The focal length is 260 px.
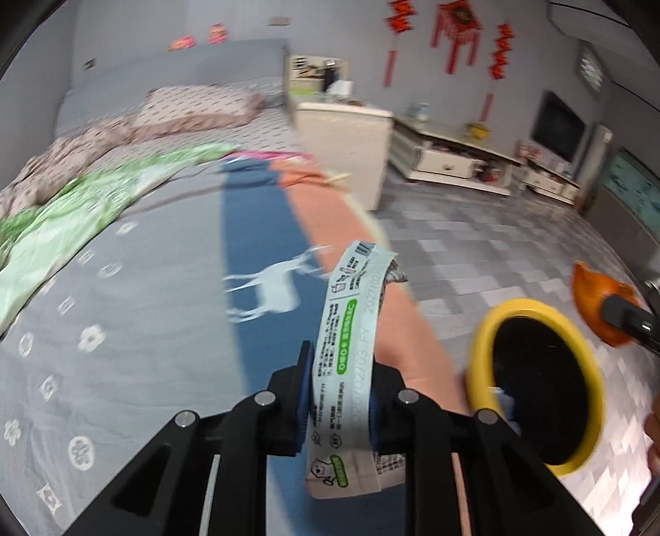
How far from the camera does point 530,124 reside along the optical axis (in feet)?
7.608

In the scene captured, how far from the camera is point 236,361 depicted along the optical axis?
9.99 inches

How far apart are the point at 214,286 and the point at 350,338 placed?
0.285 m

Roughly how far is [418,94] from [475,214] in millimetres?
1305

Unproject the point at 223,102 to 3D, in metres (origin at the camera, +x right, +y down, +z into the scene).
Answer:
(-0.602, -0.950, 1.191)

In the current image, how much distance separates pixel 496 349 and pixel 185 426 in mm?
443

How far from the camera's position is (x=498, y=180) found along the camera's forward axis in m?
2.202

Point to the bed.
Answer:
[132, 313]

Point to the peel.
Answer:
(599,304)

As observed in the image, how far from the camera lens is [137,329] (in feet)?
0.879

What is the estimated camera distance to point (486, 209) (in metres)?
1.906

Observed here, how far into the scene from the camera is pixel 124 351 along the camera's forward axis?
0.793 ft

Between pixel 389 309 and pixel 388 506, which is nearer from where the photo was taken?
pixel 388 506

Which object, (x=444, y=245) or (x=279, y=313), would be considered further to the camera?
(x=444, y=245)

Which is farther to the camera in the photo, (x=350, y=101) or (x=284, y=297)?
(x=350, y=101)

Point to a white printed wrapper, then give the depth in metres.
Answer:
(347, 356), 0.092 metres

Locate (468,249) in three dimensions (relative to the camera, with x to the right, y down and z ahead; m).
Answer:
(0.814, -0.116, 1.390)

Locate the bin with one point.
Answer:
[586,356]

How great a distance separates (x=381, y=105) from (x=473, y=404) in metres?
2.499

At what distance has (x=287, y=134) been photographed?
1.035 metres

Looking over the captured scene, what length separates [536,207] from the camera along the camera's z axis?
7.847 ft
